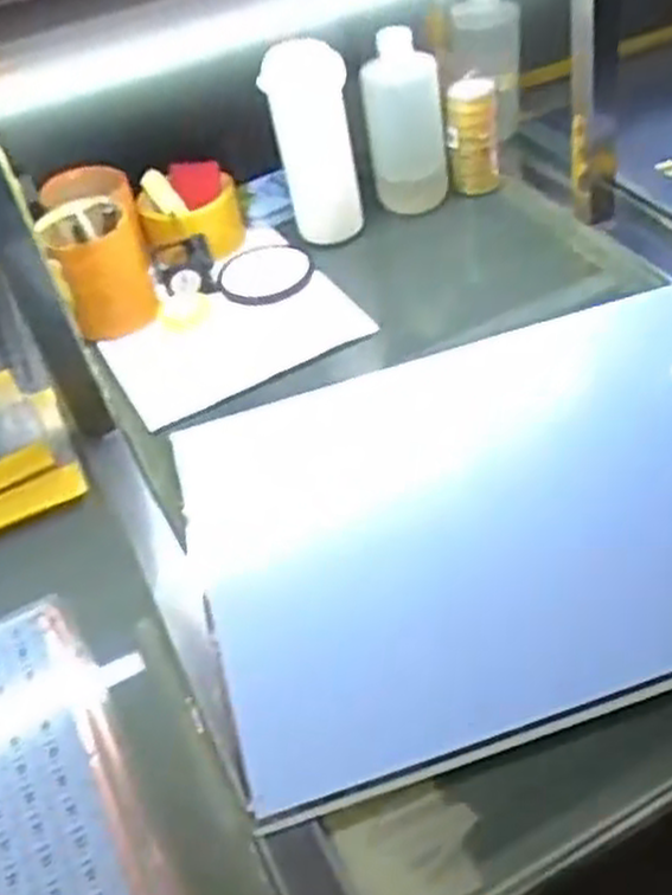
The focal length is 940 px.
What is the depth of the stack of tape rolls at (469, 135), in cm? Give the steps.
Edge pixels: (469, 75), (477, 196)
Actual span ≈ 12.6 cm
Span in the image = √((477 - 469)² + (196 - 75)²) = 121 px
Distance from the camera = focal length × actual span / span in the image = 940 × 12.6 / 121 = 97.9 cm
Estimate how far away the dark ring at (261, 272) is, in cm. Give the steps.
Edge pixels: (213, 286), (315, 263)
Actual span ≈ 10.1 cm
Span in the image = √((315 - 213)² + (286 - 263)²) = 105 px
Distance from the camera = focal length × actual span / span in the image = 940 × 10.1 / 105 = 90.4 cm
